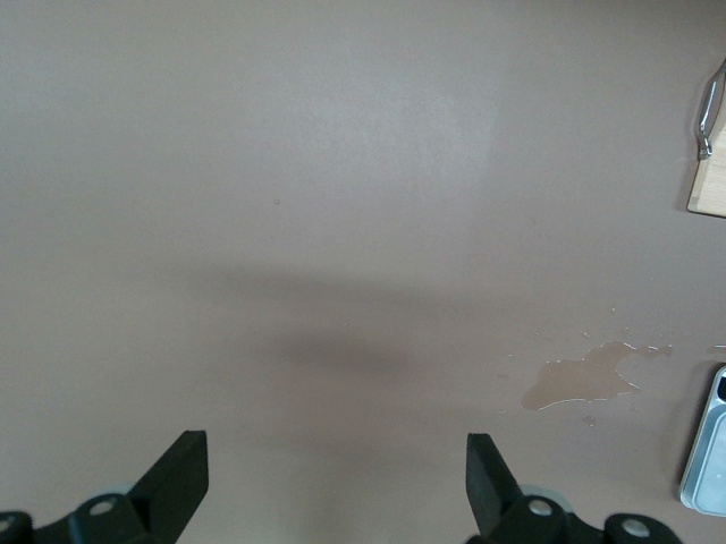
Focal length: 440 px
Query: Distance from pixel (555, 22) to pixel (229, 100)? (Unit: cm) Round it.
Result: Approximately 37 cm.
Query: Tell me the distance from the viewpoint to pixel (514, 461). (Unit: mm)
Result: It's 581 mm away.
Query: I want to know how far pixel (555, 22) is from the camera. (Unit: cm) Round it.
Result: Maybe 48 cm.
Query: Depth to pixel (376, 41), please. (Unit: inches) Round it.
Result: About 19 in from the camera.
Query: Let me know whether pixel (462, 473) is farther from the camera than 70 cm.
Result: no
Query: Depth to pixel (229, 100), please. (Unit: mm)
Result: Roughly 498 mm from the viewpoint.
